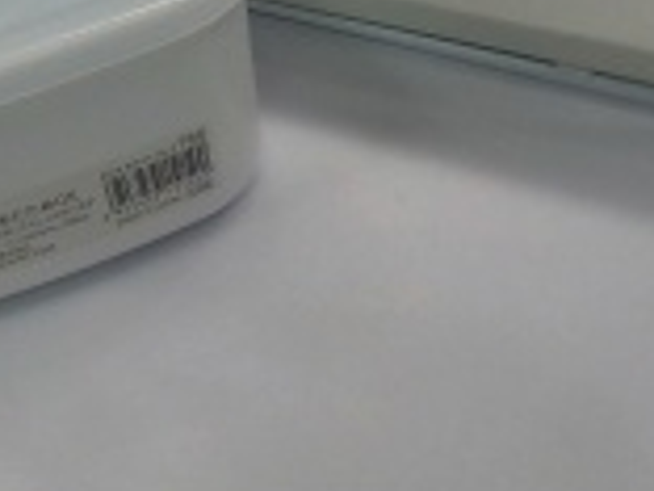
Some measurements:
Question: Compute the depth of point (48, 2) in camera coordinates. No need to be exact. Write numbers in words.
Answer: Nineteen centimetres

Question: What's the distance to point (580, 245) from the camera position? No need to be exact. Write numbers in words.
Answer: Twenty-two centimetres

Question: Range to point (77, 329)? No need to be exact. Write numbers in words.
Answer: Twenty-one centimetres

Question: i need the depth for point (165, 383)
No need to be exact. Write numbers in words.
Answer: Nineteen centimetres

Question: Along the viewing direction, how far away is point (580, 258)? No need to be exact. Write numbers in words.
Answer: Twenty-one centimetres

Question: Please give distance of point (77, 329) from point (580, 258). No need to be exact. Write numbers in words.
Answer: Twelve centimetres

